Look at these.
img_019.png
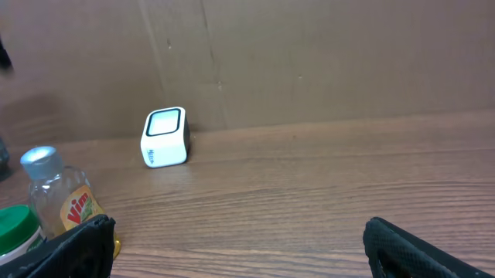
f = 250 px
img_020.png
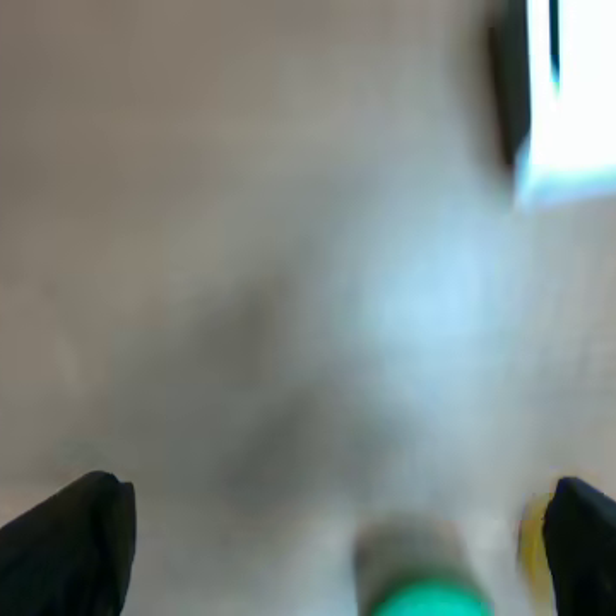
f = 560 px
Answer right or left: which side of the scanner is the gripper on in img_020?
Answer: left
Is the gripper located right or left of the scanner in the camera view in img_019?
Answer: right
